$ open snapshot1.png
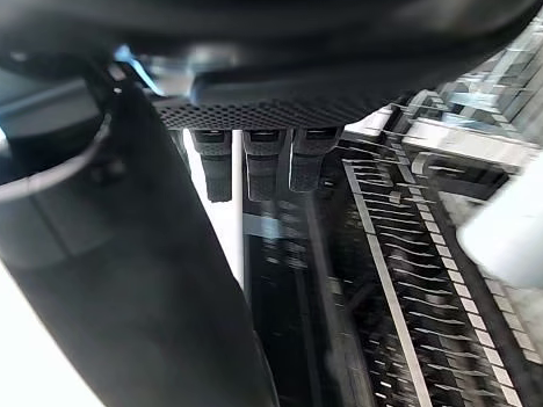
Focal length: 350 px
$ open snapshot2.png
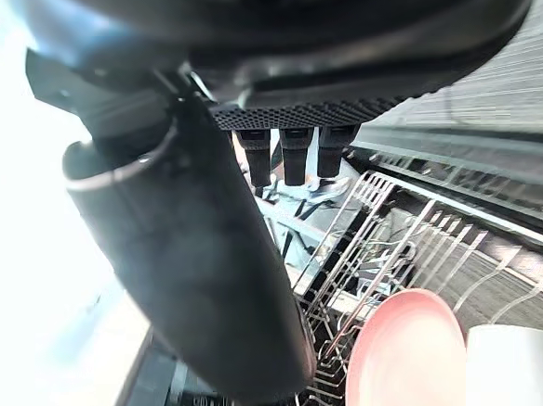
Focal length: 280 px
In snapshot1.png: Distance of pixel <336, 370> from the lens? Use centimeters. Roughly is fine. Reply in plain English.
It's about 35cm away.

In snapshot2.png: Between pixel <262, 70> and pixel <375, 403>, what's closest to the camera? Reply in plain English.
Pixel <262, 70> is the nearer one.

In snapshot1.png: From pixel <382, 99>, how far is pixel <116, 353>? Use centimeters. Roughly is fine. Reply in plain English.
6cm

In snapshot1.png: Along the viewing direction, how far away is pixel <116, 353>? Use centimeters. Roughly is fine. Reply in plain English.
Estimated at 5cm.

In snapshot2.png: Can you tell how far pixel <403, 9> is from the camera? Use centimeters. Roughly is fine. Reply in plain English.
Its depth is about 4cm.

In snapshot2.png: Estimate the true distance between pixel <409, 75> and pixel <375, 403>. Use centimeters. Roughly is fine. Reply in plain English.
My estimate is 42cm.

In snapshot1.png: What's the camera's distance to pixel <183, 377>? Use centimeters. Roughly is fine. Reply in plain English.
Roughly 6cm from the viewpoint.

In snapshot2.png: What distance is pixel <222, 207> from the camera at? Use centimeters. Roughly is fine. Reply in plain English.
Approximately 5cm.

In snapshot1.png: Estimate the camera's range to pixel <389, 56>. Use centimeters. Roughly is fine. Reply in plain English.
It's about 5cm away.

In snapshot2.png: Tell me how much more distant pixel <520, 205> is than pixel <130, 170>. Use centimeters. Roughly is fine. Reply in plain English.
Around 21cm deeper.

